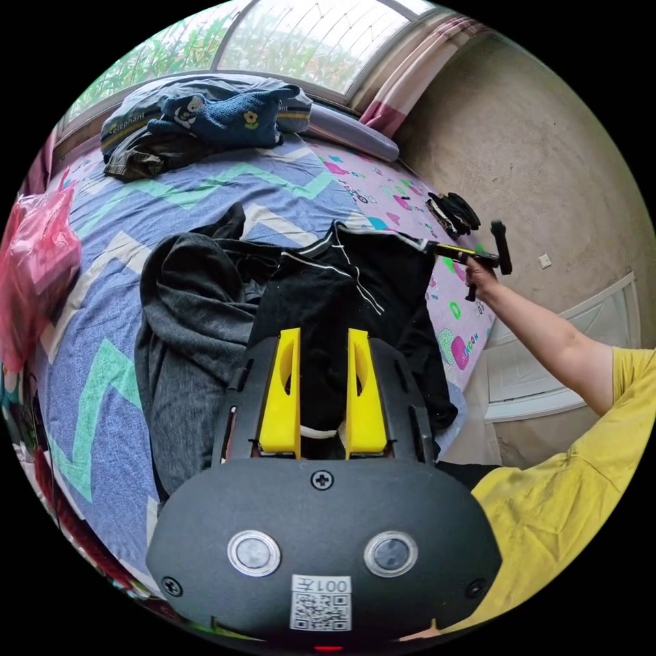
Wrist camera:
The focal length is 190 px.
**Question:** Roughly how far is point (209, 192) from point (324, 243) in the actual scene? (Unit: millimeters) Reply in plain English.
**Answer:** The distance from point (209, 192) to point (324, 243) is 294 mm.

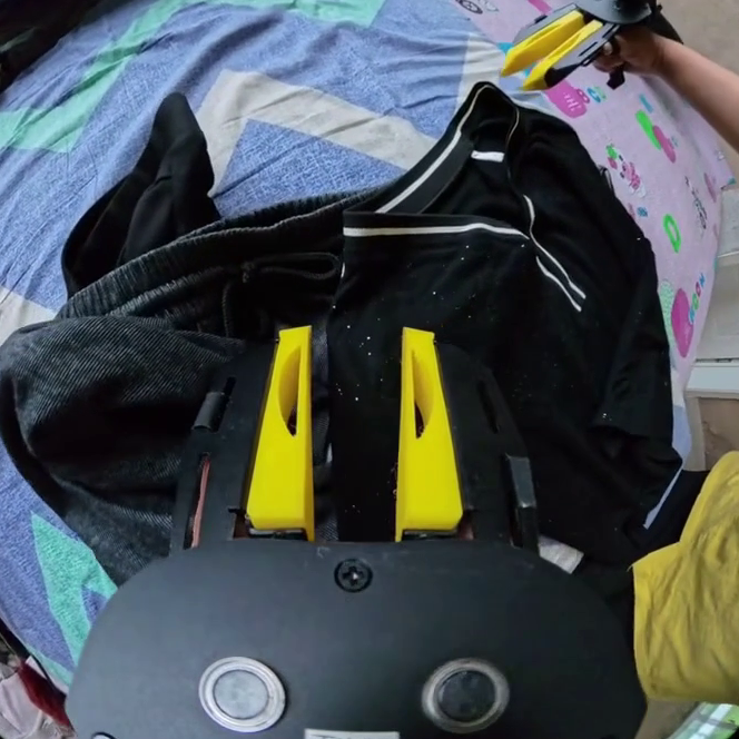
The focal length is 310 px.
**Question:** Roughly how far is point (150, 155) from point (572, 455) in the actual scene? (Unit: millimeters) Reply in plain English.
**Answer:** The distance from point (150, 155) to point (572, 455) is 371 mm.

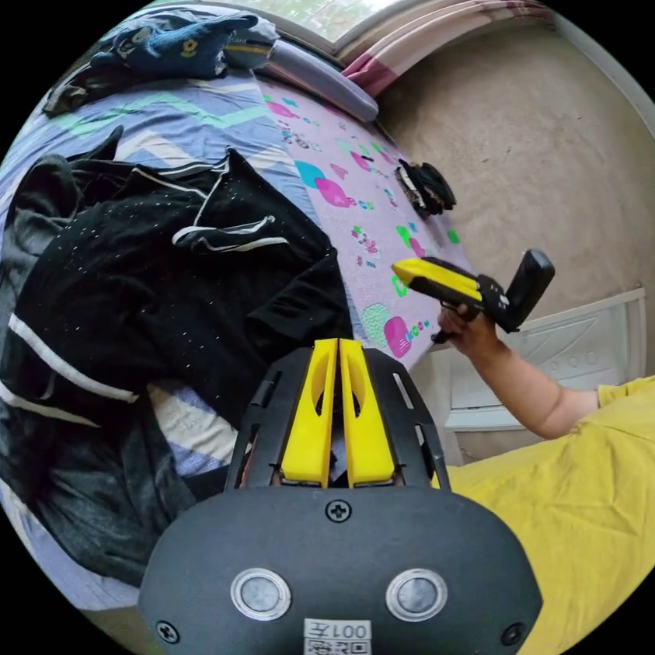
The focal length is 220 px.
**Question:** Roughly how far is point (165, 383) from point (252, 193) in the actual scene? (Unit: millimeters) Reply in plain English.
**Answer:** The distance from point (165, 383) to point (252, 193) is 297 mm.

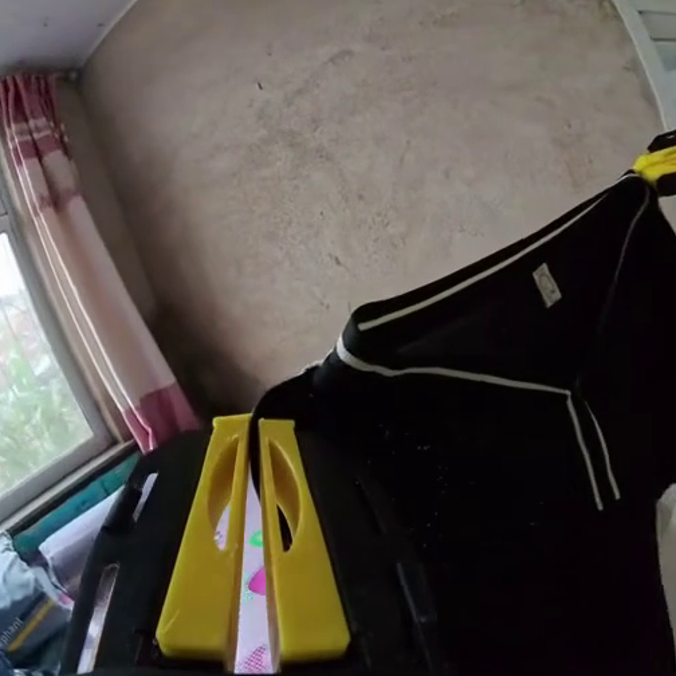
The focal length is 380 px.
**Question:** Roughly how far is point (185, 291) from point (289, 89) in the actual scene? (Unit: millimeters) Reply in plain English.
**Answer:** The distance from point (185, 291) to point (289, 89) is 1228 mm.

